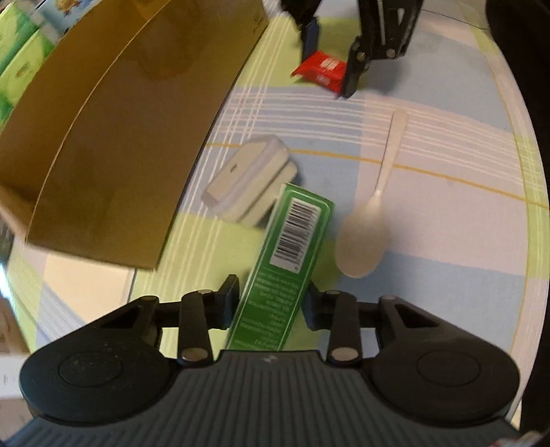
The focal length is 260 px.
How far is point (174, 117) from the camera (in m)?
0.179
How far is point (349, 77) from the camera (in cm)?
19.0
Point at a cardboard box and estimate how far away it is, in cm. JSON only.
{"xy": [102, 140], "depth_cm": 12.2}
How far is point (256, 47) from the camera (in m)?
0.262
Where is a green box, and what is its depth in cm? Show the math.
Position in the image: (277, 281)
Edges: (255, 265), (307, 284)
Span in pixels = sqrt((307 - 255)**2 + (284 - 265)**2) = 55 px
Actual span ~ 2.8 cm
Distance = focal length * actual span / span in pixels = 260 * 2.8 / 55 = 13.2 cm
